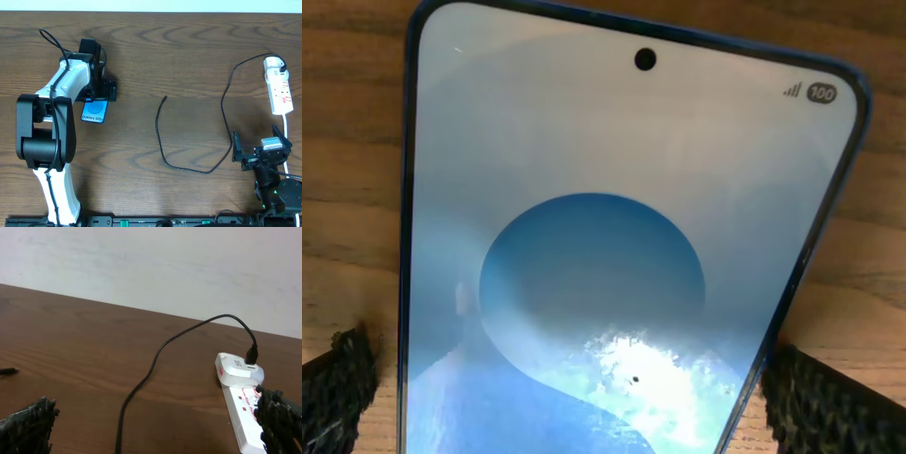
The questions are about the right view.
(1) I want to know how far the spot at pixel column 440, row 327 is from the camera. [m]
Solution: I'd say 0.09 meters.
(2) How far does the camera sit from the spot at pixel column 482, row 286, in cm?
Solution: Estimated at 8 centimeters.
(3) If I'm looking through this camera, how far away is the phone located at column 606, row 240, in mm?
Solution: It's about 81 millimeters away.
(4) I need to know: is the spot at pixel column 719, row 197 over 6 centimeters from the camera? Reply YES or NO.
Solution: YES
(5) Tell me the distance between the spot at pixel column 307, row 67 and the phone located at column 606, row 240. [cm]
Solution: Looks like 6 centimeters.
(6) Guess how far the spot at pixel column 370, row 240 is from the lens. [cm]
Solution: Looks like 8 centimeters.
